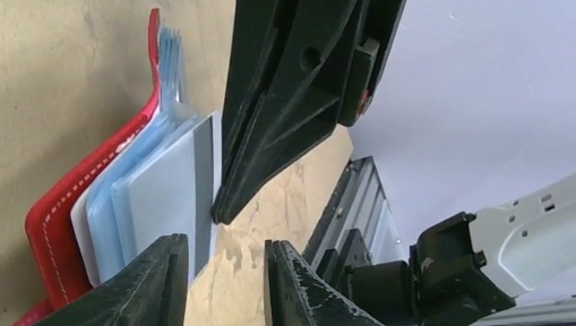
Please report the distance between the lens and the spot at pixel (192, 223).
The camera is separated from the spot at pixel (192, 223) by 199 mm.

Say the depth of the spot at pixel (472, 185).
Measured from the camera, the spot at pixel (472, 185) is 731 mm away.

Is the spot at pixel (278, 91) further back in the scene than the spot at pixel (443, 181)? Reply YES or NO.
NO.

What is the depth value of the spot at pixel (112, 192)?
The camera's distance to the spot at pixel (112, 192) comes out to 143 mm.

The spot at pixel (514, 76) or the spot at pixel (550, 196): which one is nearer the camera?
Checking the spot at pixel (514, 76) against the spot at pixel (550, 196), the one with less depth is the spot at pixel (550, 196).

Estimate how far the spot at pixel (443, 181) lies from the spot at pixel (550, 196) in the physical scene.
The spot at pixel (443, 181) lies at a distance from the spot at pixel (550, 196) of about 346 mm.

